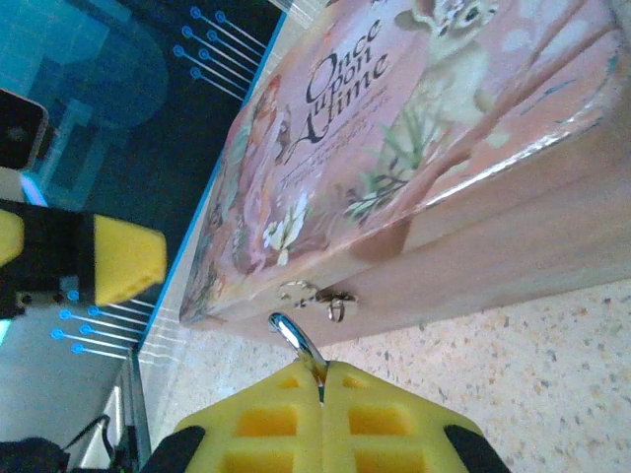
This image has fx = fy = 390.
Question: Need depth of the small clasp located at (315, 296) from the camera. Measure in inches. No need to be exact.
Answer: Approximately 6 inches.

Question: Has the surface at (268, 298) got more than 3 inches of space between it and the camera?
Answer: Yes

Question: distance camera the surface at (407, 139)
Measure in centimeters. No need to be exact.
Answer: Roughly 12 centimeters.

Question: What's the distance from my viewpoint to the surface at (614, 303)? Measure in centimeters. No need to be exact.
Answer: About 13 centimeters from the camera.

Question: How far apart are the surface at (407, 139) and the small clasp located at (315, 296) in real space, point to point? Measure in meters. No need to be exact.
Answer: Just about 0.07 meters.

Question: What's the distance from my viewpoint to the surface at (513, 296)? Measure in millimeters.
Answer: The surface at (513, 296) sits about 152 millimeters away.

